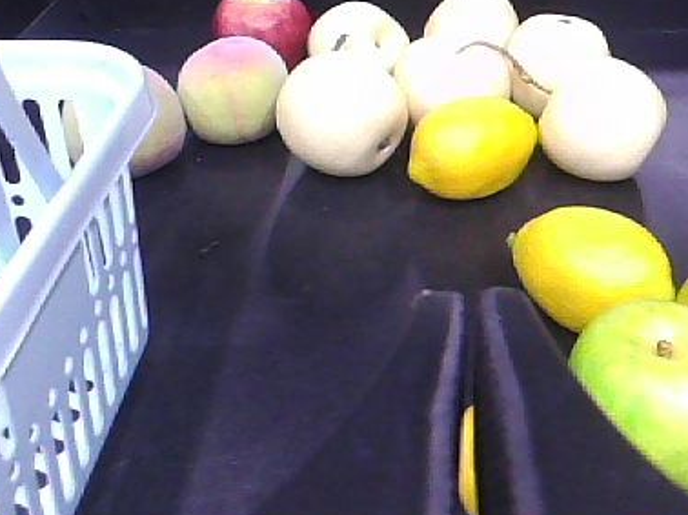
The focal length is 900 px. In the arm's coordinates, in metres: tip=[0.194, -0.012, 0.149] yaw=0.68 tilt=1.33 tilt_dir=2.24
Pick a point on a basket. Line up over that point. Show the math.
Basket: at (15, 266)
Spot straight below the gripper: below the image
Error right in the image ≈ -0.133 m
Error up in the image ≈ 0.128 m
Image right, in the arm's axes = (cos(yaw), sin(yaw)) = (cos(0.68), sin(0.68)) = (0.778, 0.629)
Image up, in the arm's axes = (-sin(yaw), cos(yaw)) = (-0.629, 0.778)
Move = error right × image right + error up × image up = -0.133 × (0.778, 0.629) + 0.128 × (-0.629, 0.778) = (-0.184, 0.016) m
Target = tip + move = (0.194, -0.012) + (-0.184, 0.016) = (0.010, 0.004) m
Length of the move = √((-0.184)² + 0.016²) = 0.185 m
Lined up before moving (within 0.02 m)? 0.185 ≥ 0.02, so no
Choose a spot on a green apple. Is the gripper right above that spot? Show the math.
Green apple: at (657, 363)
Spot straight below the gripper: below the image
Error right in the image ≈ 0.093 m
Error up in the image ≈ 0.171 m
Image right, in the arm's axes = (cos(yaw), sin(yaw)) = (cos(0.68), sin(0.68)) = (0.778, 0.629)
Image up, in the arm's axes = (-sin(yaw), cos(yaw)) = (-0.629, 0.778)
Move = error right × image right + error up × image up = 0.093 × (0.778, 0.629) + 0.171 × (-0.629, 0.778) = (-0.035, 0.192) m
Target = tip + move = (0.194, -0.012) + (-0.035, 0.192) = (0.159, 0.180) m
Length of the move = √((-0.035)² + 0.192²) = 0.195 m
Lined up (within 0.02 m)? 0.195 ≥ 0.02, so no
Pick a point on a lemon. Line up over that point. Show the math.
Lemon: at (585, 261)
Spot straight below the gripper: below the image
Error right in the image ≈ 0.076 m
Error up in the image ≈ 0.254 m
Image right, in the arm's axes = (cos(yaw), sin(yaw)) = (cos(0.68), sin(0.68)) = (0.778, 0.629)
Image up, in the arm's axes = (-sin(yaw), cos(yaw)) = (-0.629, 0.778)
Move = error right × image right + error up × image up = 0.076 × (0.778, 0.629) + 0.254 × (-0.629, 0.778) = (-0.101, 0.245) m
Target = tip + move = (0.194, -0.012) + (-0.101, 0.245) = (0.093, 0.233) m
Length of the move = √((-0.101)² + 0.245²) = 0.265 m
Lined up before moving (within 0.02 m)? 0.265 ≥ 0.02, so no
